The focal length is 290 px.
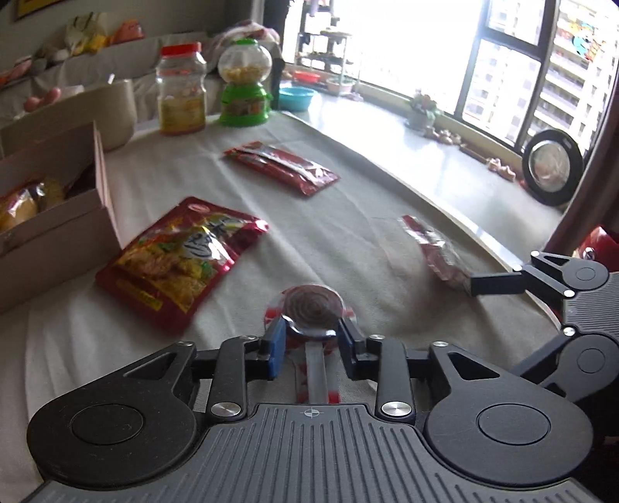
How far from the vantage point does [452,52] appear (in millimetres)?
1947

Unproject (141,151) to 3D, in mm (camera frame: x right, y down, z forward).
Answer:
(-242, -151, 342)

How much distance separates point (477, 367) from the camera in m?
0.075

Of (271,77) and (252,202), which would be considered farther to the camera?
(271,77)

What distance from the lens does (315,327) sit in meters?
0.148

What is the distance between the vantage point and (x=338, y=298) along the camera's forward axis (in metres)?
0.161

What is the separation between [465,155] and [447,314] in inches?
94.76

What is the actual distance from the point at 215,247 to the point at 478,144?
2658 mm

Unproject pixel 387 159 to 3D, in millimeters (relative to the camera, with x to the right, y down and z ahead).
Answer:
(488, -627, 1747)

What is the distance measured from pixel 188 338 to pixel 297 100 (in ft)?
8.070

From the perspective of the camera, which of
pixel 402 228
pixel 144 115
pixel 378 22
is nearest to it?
pixel 402 228

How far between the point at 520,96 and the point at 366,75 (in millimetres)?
1707

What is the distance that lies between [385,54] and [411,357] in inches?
129.71

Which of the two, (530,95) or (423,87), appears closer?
(530,95)

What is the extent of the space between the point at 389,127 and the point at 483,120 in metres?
0.936

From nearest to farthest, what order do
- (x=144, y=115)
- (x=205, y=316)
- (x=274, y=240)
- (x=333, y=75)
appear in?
1. (x=205, y=316)
2. (x=274, y=240)
3. (x=144, y=115)
4. (x=333, y=75)

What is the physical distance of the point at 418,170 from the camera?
5.559 feet

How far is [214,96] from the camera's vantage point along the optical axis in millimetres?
1313

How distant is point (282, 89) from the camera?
2.381 metres

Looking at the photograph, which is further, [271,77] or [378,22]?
[378,22]

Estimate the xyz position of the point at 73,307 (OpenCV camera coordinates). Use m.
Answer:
(-0.180, 0.038, 0.162)

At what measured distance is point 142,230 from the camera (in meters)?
0.231

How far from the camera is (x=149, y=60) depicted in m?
1.360
